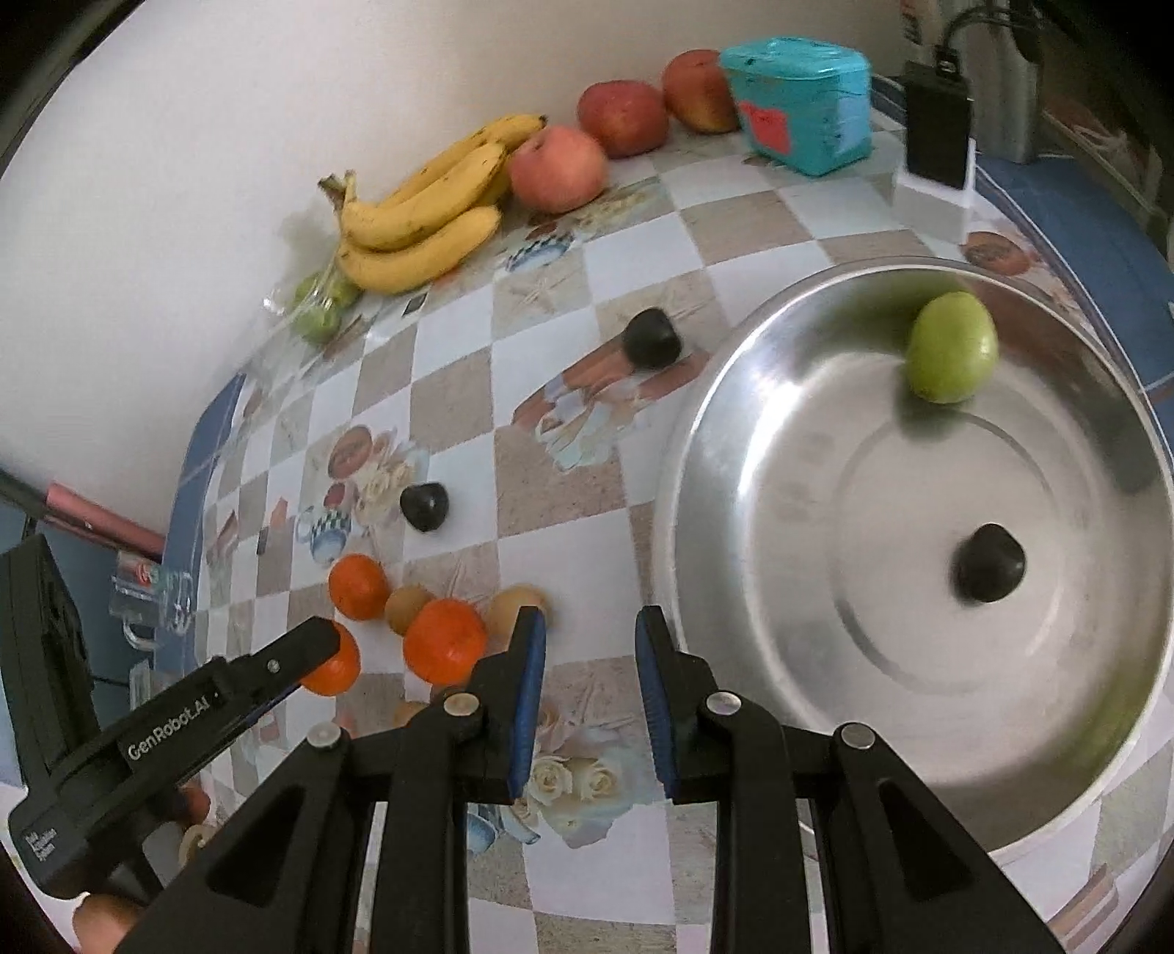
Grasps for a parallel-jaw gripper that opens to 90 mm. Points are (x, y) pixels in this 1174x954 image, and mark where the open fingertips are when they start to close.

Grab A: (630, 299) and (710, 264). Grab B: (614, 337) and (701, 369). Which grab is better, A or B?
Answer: B

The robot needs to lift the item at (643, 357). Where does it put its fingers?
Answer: [[610, 371], [700, 330]]

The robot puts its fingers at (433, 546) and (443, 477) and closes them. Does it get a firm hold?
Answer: Yes

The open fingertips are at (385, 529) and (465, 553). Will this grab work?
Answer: No

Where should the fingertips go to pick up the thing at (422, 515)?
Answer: [[416, 551], [452, 468]]

